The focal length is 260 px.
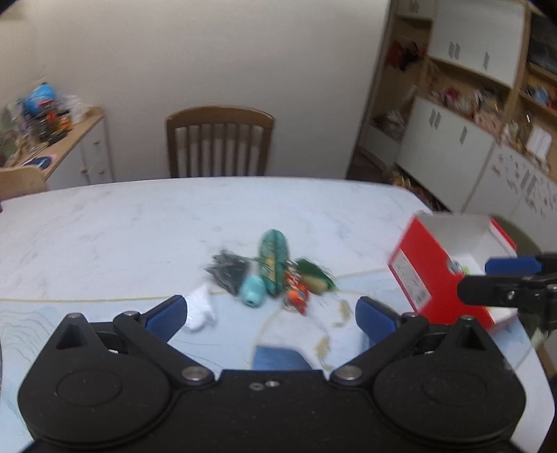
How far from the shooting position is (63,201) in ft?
1.37

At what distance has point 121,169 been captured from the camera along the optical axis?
41.35 inches

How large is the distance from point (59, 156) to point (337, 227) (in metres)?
0.76

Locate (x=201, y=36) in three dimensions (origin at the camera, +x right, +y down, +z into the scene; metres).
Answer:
(-0.292, -0.810, 0.782)

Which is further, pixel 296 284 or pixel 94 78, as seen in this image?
pixel 94 78

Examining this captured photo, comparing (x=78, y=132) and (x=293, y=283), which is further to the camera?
(x=78, y=132)

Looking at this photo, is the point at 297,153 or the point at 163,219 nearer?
the point at 163,219

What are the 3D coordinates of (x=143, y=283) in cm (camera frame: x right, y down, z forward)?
(-17.7, 6.1, 32.1)

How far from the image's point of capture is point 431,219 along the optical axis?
368 mm

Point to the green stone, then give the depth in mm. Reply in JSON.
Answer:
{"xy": [274, 258], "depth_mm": 320}

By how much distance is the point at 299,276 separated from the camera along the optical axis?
13.28 inches

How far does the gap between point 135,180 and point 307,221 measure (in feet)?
3.28

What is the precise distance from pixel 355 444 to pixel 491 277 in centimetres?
13.5

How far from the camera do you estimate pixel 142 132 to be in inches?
38.40

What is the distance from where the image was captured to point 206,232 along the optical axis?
41.7 centimetres

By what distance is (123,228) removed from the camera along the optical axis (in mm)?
391

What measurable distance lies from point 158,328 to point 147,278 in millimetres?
256

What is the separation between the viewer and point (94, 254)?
0.34m
